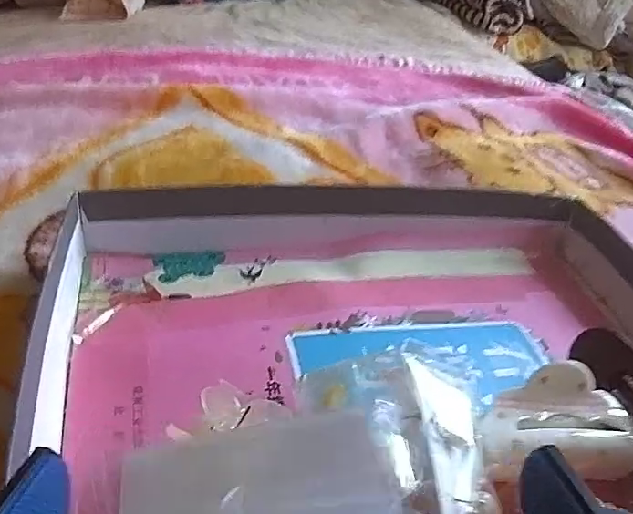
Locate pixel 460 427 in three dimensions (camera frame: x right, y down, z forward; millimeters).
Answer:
(47, 55, 173)

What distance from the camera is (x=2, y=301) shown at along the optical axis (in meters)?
0.24

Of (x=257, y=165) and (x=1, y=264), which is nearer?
(x=1, y=264)

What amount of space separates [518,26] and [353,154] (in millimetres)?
1260

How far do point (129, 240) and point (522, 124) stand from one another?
0.45 meters

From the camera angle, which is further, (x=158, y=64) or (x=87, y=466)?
(x=158, y=64)

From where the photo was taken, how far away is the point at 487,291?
0.971 feet

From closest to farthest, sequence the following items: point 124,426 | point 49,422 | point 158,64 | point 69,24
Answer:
point 49,422
point 124,426
point 158,64
point 69,24

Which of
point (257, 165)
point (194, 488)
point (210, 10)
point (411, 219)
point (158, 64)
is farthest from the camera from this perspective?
point (210, 10)

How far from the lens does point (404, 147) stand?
466 mm

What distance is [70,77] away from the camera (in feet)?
1.63

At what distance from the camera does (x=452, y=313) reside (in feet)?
0.90

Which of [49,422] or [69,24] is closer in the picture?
[49,422]

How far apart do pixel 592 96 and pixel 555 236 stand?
45.90 inches

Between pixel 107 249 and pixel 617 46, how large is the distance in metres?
1.71

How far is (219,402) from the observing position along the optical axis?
0.579 ft

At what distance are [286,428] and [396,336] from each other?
0.10m

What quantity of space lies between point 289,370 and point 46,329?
0.10m

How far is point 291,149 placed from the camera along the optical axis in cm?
41.8

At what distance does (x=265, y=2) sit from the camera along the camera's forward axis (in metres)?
1.03

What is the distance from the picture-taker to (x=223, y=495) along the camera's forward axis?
5.61 inches

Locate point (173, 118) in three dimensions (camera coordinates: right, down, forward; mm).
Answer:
(-114, -114, 437)

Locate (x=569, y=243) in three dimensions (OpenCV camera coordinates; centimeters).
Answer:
(16.2, -1.1, 33.6)
